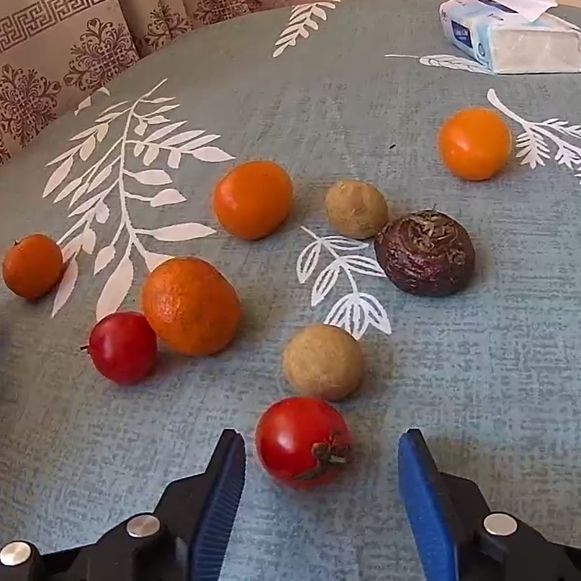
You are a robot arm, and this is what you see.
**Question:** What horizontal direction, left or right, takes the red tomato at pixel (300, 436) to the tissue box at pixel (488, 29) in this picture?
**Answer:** right

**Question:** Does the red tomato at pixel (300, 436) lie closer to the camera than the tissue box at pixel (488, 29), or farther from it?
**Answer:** closer

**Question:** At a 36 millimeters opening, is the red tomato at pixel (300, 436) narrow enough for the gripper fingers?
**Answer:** yes

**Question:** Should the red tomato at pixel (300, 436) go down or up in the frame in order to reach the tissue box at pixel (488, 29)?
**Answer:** up

